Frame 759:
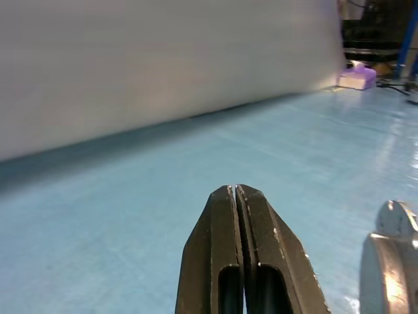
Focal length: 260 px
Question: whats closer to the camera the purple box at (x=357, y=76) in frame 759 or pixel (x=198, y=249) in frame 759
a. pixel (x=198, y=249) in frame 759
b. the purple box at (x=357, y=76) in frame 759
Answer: a

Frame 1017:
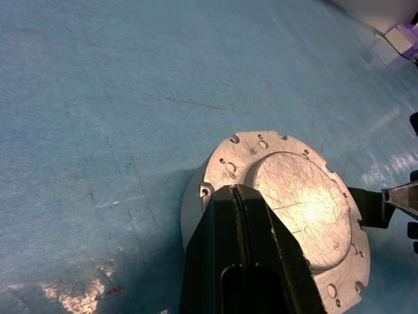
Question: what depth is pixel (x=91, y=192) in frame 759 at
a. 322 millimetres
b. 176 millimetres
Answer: a

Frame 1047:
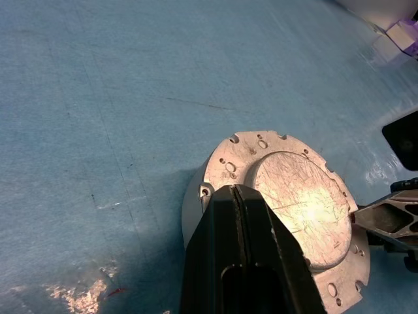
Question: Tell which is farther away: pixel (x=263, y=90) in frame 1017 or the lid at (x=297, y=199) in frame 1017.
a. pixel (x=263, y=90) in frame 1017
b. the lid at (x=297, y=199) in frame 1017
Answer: a

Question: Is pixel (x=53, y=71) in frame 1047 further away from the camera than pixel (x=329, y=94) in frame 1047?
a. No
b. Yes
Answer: a

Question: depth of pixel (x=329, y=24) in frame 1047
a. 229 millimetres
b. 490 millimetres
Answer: b

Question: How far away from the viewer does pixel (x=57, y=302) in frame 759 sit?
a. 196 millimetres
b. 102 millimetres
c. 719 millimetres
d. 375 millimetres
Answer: a

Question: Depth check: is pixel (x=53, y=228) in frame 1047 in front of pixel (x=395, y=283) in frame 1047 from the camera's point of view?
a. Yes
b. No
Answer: a

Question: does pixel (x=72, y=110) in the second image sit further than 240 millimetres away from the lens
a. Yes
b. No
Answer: b

